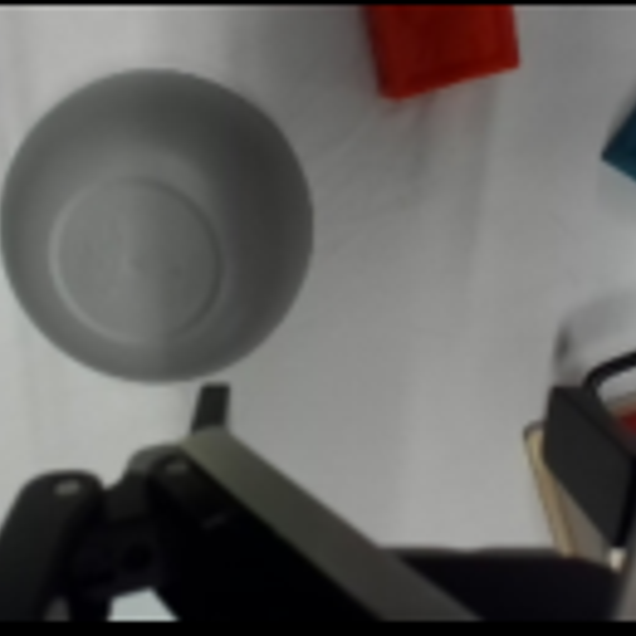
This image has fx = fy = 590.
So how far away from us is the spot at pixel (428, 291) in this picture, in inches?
About 14.0in.
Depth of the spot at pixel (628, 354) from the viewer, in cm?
About 34.8cm.
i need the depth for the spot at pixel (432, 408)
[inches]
About 15.0in from the camera.
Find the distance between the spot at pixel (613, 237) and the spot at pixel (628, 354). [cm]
It comes to 6.7cm.
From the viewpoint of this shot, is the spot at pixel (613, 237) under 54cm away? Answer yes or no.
yes
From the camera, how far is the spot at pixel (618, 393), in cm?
38.5cm from the camera.
